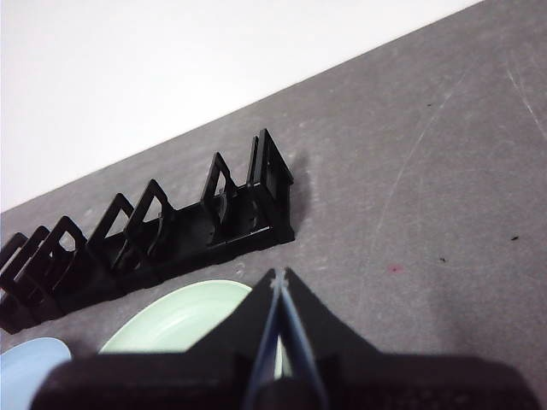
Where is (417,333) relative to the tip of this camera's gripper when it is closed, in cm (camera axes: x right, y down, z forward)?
(9.5, 6.4, 13.5)

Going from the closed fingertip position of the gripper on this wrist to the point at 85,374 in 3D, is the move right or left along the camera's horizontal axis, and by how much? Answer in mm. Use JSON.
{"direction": "left", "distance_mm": 26}

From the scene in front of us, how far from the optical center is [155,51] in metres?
0.74

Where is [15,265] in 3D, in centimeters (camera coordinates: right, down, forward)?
(-31.9, 7.4, 46.6)

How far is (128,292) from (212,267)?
11.3 cm

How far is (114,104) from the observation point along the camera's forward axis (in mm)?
805

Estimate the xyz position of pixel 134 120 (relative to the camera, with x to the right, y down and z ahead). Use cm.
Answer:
(-31.1, -17.9, 82.6)

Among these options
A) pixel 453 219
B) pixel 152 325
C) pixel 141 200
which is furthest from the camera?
pixel 141 200

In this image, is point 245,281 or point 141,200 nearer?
point 245,281

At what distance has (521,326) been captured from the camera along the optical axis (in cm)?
24.2

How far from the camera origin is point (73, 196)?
2.673 ft

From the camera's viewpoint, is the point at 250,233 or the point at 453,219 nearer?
the point at 453,219

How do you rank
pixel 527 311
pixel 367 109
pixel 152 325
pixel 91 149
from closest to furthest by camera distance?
pixel 527 311, pixel 152 325, pixel 367 109, pixel 91 149

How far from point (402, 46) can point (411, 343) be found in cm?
55.4

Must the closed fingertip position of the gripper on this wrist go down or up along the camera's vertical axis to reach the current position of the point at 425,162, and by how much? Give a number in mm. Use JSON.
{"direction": "up", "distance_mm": 69}

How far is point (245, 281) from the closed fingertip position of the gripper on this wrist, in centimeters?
26.0

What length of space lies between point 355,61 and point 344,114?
19.5 centimetres

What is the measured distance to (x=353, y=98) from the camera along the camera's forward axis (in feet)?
1.94

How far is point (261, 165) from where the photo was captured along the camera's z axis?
0.40 metres

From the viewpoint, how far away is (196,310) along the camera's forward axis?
1.199ft

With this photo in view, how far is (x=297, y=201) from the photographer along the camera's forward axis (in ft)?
1.49

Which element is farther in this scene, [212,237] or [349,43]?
[349,43]

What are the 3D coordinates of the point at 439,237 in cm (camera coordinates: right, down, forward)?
(13.3, 2.8, 32.2)

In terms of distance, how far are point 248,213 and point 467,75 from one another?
331mm

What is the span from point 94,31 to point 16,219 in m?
0.45

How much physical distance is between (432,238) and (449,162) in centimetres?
10.3

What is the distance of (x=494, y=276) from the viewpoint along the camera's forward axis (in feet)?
0.90
